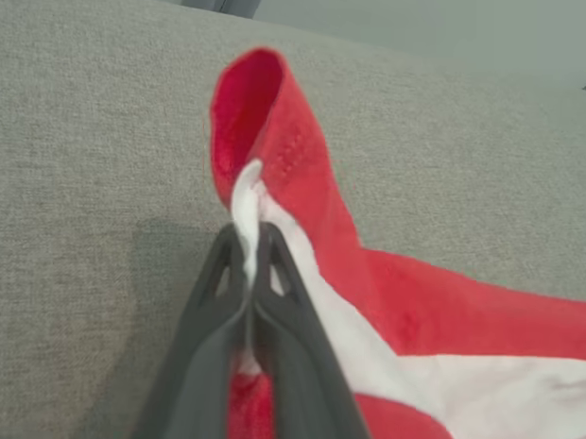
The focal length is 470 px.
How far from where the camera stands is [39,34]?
0.562ft

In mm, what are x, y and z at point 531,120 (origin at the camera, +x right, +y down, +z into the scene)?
(164, -69, 337)

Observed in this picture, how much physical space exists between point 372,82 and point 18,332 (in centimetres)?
21.4

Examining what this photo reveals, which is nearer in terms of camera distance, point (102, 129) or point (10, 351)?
point (10, 351)

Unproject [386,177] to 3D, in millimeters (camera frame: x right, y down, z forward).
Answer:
(45, -21, 231)

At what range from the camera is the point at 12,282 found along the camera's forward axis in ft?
0.422

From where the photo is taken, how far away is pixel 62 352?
12.8 cm

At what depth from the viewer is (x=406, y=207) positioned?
226 mm

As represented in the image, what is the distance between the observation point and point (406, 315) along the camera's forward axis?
18.1 cm

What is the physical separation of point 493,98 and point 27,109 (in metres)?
0.291

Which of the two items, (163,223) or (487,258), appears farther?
(487,258)

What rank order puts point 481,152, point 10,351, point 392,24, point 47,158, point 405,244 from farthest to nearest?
point 392,24, point 481,152, point 405,244, point 47,158, point 10,351

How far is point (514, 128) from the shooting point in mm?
318

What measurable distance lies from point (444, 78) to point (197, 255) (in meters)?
0.220

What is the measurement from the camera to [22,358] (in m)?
0.122

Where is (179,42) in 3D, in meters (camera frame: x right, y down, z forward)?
(-0.052, -0.082, 0.206)

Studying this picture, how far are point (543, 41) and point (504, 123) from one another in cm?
61.6

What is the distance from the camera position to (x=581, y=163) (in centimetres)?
34.0

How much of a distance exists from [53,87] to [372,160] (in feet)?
0.485

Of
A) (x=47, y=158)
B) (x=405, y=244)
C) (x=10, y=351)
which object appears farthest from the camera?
(x=405, y=244)

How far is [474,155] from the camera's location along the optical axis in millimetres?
279

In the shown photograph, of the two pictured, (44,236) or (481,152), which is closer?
(44,236)

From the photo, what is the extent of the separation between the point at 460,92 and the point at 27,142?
0.261 meters
